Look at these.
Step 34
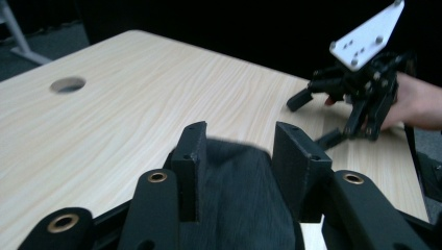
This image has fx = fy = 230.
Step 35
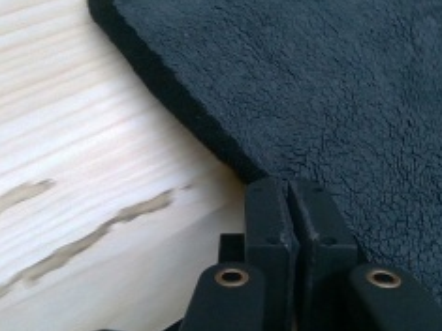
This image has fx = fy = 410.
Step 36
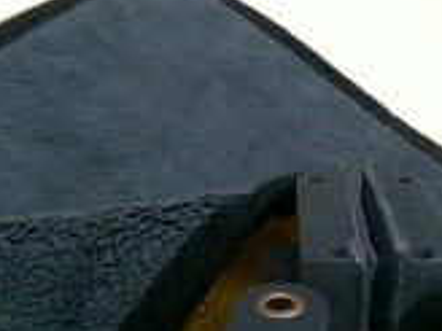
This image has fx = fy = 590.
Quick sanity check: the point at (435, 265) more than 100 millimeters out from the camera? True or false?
false
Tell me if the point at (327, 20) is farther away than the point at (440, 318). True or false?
true
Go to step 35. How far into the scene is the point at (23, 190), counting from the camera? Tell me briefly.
Close to 130 millimeters.
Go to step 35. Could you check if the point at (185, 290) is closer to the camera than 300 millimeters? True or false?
true
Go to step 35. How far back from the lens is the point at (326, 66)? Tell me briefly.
143 millimeters.
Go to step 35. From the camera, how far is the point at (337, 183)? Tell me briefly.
About 111 millimeters.
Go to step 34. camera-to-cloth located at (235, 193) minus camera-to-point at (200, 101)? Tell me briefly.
I'd say -119 millimeters.
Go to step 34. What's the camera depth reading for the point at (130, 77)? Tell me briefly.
Around 396 millimeters.
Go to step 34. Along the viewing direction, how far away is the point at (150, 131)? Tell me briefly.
Depth: 306 millimeters.
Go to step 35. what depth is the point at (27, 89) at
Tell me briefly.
It's roughly 149 millimeters from the lens.
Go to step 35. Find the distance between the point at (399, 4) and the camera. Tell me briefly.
Somewhere near 165 millimeters.
